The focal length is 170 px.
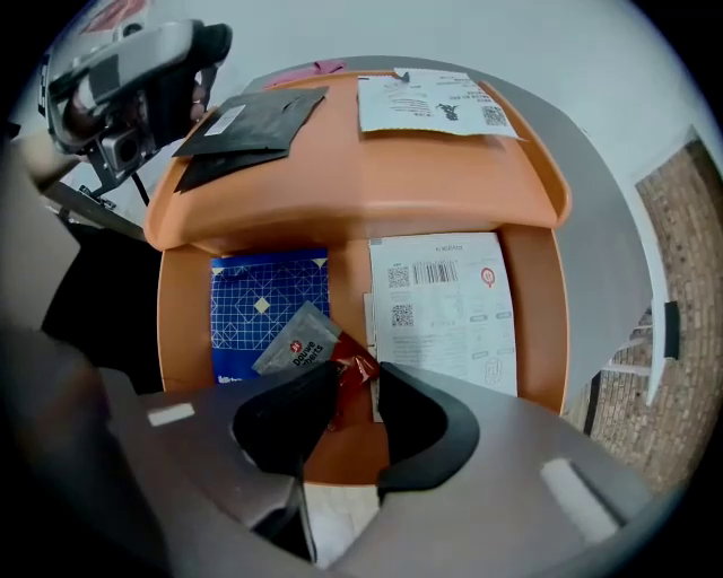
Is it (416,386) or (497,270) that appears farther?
(497,270)

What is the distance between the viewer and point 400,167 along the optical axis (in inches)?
2.46

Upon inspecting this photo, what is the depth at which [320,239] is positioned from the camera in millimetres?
106

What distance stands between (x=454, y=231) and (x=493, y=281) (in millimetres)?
45

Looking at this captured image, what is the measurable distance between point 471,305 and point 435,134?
0.103 meters

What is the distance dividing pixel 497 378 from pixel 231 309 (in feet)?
0.648

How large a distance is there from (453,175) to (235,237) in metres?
0.116

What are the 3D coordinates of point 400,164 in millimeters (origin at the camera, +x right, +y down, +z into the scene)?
(17, -51, 63)

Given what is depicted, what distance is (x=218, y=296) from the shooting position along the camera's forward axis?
0.353ft

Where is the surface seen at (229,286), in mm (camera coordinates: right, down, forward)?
(-98, 1, 109)

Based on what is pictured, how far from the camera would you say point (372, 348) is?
0.339 ft

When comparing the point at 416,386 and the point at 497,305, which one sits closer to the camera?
the point at 416,386

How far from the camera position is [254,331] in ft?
0.341

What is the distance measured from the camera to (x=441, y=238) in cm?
11.2

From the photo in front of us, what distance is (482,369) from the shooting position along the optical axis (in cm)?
9.4

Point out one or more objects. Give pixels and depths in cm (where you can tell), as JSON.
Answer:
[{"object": "black packet", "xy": [254, 121]}, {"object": "blue patterned packet", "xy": [266, 296], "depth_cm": 10.8}, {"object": "orange tray", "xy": [362, 181], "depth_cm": 6.2}]

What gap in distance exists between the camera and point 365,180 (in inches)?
2.45
